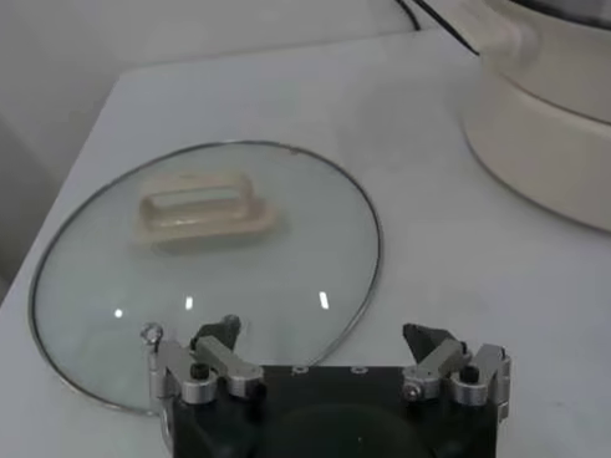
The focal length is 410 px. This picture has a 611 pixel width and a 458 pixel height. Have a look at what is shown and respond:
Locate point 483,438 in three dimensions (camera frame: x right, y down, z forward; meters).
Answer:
(0.058, 0.068, 0.132)

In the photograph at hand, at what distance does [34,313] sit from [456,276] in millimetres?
320

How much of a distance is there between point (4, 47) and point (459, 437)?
72.6cm

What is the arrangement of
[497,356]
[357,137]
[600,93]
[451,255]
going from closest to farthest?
[497,356]
[600,93]
[451,255]
[357,137]

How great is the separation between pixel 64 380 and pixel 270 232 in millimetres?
180

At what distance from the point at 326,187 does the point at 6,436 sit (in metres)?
0.29

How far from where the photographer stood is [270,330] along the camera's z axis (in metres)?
0.28

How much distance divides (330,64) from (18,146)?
535mm

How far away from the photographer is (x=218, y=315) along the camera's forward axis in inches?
11.55

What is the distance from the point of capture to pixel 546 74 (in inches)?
11.18

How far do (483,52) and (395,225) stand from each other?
5.68 inches

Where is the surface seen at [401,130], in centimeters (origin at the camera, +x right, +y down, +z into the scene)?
(10.3, -10.6, 44.0)

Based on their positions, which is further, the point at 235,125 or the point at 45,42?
the point at 45,42

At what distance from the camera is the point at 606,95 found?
0.858 ft

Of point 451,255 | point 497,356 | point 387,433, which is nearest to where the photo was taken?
point 387,433

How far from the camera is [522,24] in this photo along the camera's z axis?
278mm

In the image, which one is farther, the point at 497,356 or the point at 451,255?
the point at 451,255

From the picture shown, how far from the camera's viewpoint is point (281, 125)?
46.8 cm

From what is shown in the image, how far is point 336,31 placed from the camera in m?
0.61

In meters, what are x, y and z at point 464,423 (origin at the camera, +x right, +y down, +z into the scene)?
(0.052, 0.064, 0.134)

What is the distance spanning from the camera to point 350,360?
269 millimetres

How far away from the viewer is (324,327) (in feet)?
0.92
